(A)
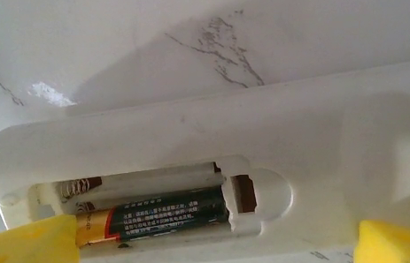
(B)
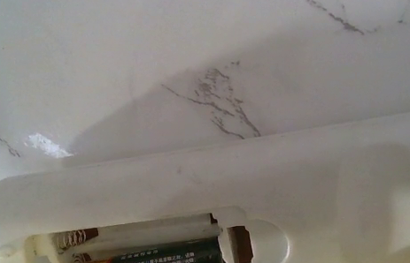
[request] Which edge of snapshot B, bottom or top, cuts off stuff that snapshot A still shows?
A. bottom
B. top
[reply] A
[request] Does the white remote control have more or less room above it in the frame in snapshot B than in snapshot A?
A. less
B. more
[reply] B
